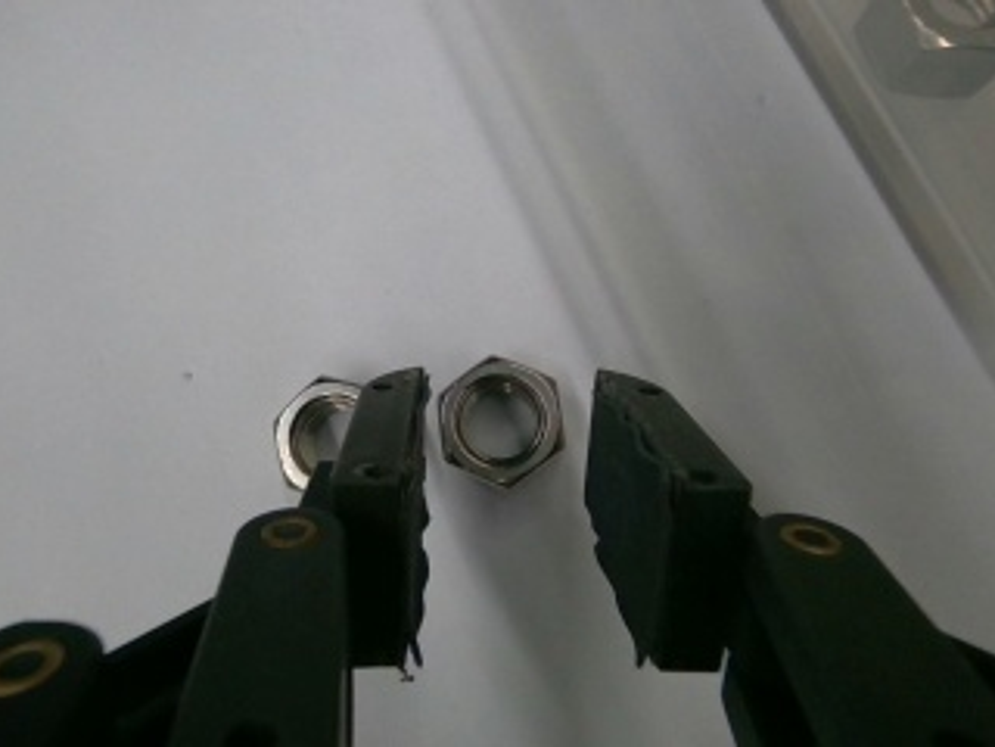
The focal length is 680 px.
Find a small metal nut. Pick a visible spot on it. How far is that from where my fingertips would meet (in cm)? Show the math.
Where the fingertips would meet: at (493, 412), depth ≈ 11.2 cm
Small metal nut: at (499, 378), depth ≈ 12.6 cm
Ahead = object depth - fingertip depth = 12.6 - 11.2 = 1.4 cm
Right of the fingertips ≈ 0.2 cm
Down from the fingertips ≈ -0.6 cm
Straight-line distance = √(ahead² + right² + down²) = √(1.4² + 0.2² + (-0.6)²) = 1.5 cm
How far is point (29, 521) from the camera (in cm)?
13.4
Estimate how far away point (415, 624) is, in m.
0.082
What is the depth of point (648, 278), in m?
0.132
